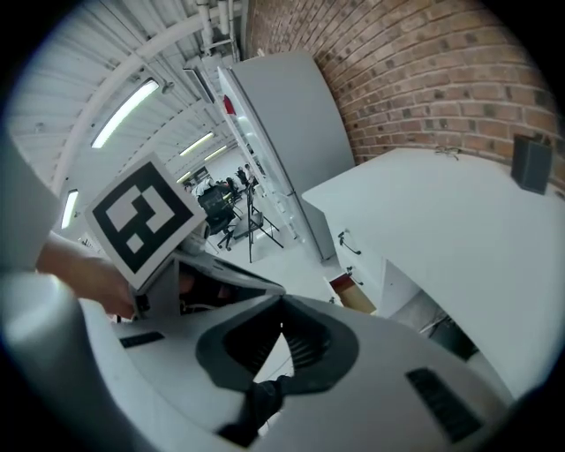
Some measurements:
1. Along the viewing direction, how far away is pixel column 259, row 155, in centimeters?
87.2 centimeters.
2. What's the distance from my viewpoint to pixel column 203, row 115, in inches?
98.8 inches.
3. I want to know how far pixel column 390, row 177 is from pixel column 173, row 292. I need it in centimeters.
51.4 centimeters.
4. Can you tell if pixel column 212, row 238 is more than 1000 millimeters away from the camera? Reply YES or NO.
YES.
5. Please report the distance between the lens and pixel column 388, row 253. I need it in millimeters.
172 millimeters.
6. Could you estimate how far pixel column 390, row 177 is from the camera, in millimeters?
331 millimeters.
